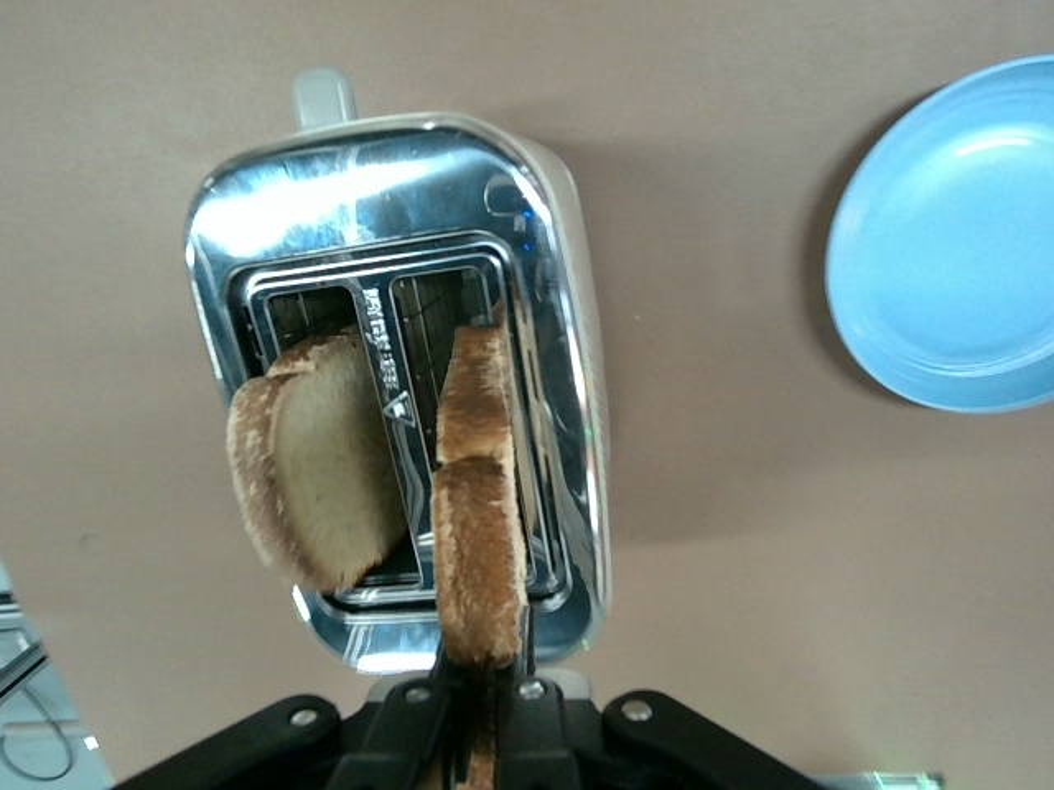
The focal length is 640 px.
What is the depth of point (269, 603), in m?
0.53
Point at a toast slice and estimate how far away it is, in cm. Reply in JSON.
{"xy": [478, 525], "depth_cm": 14.1}
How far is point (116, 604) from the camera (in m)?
0.55
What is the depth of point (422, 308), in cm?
25.3
